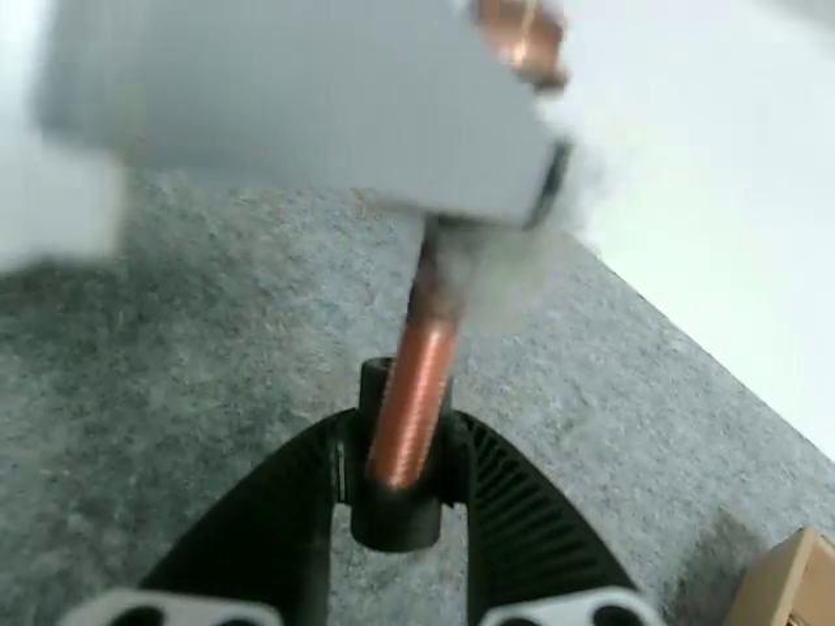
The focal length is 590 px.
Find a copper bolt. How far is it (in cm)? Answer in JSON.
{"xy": [407, 420], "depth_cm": 11.2}
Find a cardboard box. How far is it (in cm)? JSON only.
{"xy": [787, 587], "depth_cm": 23.1}
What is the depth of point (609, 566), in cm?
8.2
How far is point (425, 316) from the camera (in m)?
0.10
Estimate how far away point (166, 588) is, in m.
0.07
